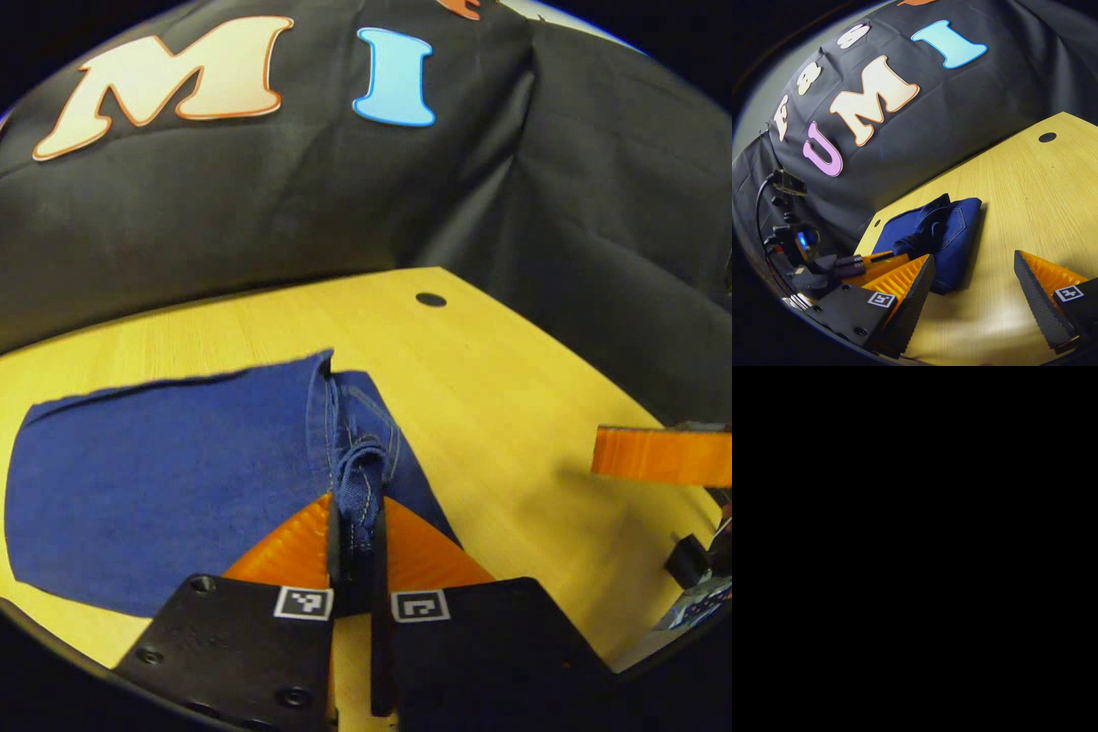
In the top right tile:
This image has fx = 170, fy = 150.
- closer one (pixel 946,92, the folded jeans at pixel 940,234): folded jeans at pixel 940,234
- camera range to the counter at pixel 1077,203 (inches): 6.5
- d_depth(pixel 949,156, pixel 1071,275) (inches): 23.5
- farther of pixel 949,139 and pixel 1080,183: pixel 949,139
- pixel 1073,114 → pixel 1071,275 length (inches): 27.2
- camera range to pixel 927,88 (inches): 20.6
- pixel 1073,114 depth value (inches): 14.0
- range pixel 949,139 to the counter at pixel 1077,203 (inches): 20.3
